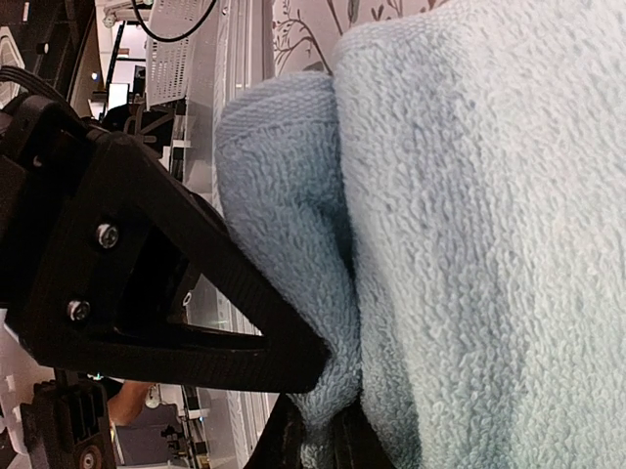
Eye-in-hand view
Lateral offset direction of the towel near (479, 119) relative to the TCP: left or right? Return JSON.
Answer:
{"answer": "right"}
